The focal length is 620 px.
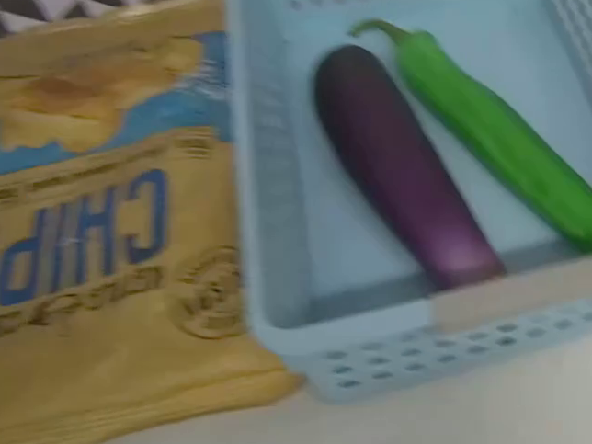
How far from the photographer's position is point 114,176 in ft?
1.264

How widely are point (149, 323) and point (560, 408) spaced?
19.6 centimetres

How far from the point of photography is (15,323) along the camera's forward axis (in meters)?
0.355

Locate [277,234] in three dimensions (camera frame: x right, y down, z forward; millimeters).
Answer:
(-5, 6, 295)

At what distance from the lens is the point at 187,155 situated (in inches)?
15.03

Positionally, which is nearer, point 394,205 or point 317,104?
point 394,205

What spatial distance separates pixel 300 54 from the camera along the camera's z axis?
444 millimetres

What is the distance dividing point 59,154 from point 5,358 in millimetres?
114

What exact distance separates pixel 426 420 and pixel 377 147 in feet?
0.431

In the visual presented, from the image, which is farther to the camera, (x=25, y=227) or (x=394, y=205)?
(x=25, y=227)

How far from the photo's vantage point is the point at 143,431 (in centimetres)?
32.6

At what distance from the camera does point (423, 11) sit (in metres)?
0.446

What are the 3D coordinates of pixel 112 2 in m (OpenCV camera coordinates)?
(-0.121, -0.150, 0.522)

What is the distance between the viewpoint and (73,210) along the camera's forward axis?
1.251 feet

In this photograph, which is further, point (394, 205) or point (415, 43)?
point (415, 43)

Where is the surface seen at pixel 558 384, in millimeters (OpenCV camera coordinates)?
(126, 76, 281)

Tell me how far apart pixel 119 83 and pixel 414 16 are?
194 millimetres

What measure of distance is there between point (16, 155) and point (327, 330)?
0.825 feet

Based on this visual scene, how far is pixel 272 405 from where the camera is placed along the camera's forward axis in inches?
12.43

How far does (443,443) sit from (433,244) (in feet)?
0.288

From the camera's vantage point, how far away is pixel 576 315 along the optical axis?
10.57 inches
